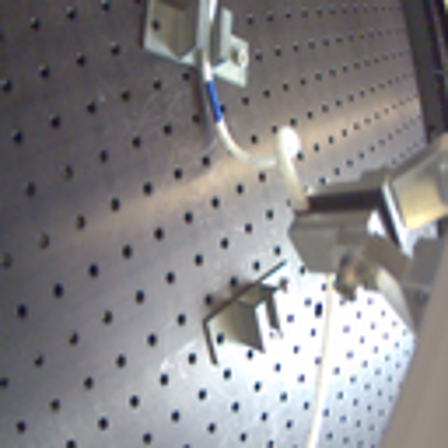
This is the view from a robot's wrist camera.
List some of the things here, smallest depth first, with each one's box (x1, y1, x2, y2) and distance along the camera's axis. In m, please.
gray metal bracket: [144, 0, 248, 88]; 0.250 m
gray metal bracket: [206, 262, 290, 364]; 0.271 m

